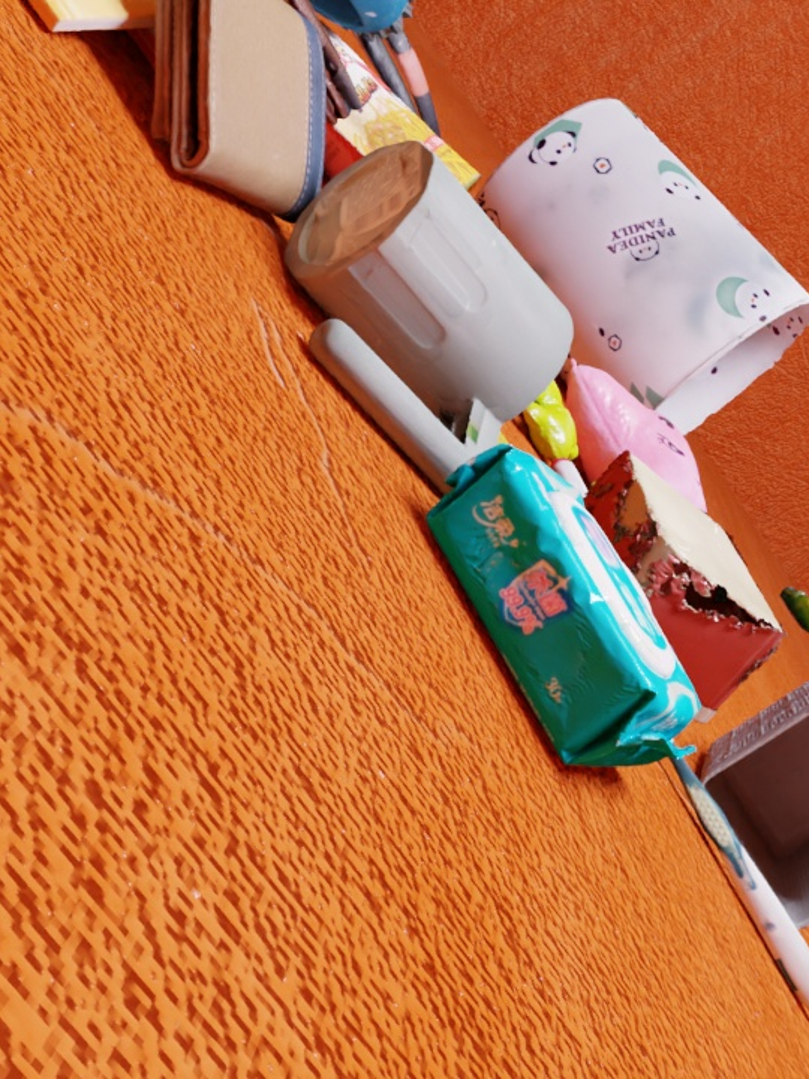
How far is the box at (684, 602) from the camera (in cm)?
71.6
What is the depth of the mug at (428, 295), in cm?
58.4
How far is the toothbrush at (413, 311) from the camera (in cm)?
67.6
